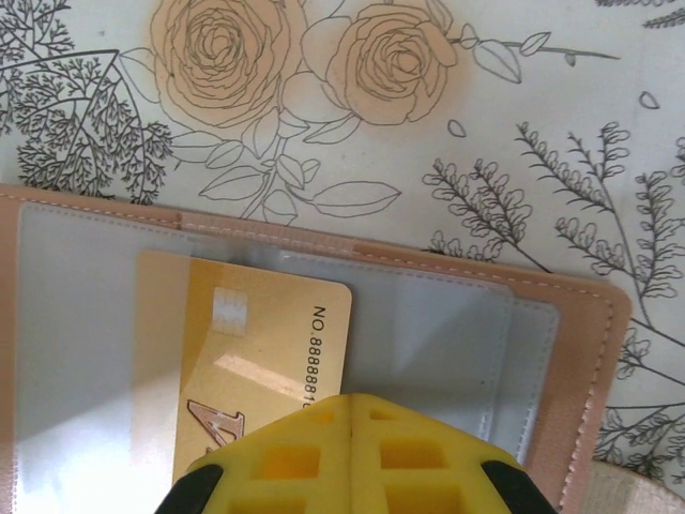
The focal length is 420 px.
### Distance of the card holder at (450, 321) relative to the spot at (14, 250) in mm?
125 millimetres

### Distance, the spot at (548, 31) to the spot at (437, 62) in mm?
23 millimetres

### Camera distance of the spot at (437, 62) in mm?
90 millimetres

### Tell me the distance from the viewpoint to the spot at (88, 404). Answer in mm.
125 millimetres

### Give me the range from the camera to the card holder at (450, 321). Answer in mm.
97 millimetres

### How far away from the viewer does the spot at (14, 250) sit in mm?
121 millimetres

